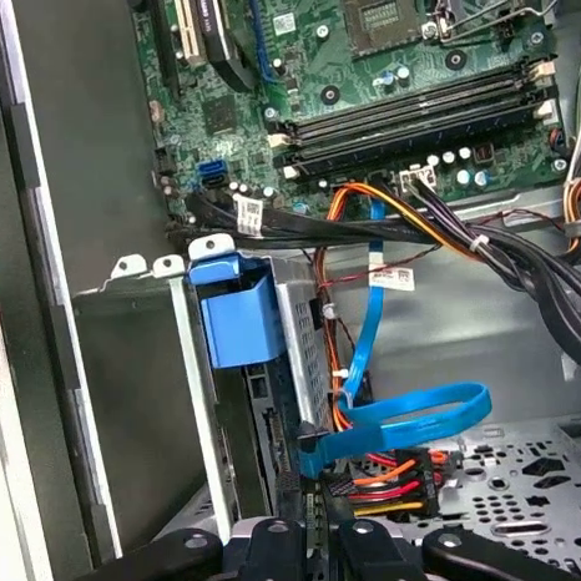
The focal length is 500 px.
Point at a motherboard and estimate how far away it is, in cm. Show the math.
Position in the image: (284, 100)
Edges: (149, 109), (557, 105)
Apparent span = √((557 − 149)² + (109 − 105)²) = 408 px
Physical span ≈ 24.6 cm
Distance = focal length × physical span / apparent span = 500 × 24.6 / 408 = 30.1 cm
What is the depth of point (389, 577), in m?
0.088
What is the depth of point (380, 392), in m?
0.325
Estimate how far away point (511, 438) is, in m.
0.306
